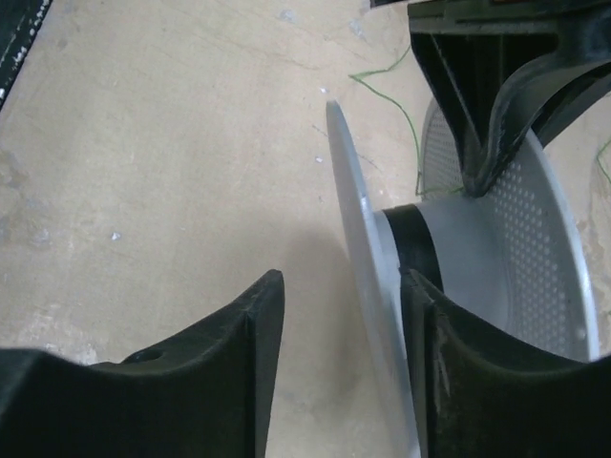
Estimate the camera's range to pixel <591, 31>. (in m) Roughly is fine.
0.08 m.
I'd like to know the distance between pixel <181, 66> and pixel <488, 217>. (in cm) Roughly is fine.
29 cm.
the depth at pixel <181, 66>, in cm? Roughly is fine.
36 cm.
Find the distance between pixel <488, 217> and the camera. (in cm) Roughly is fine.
18 cm.
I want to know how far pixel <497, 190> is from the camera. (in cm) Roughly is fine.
17 cm.
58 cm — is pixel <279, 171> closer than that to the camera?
Yes.
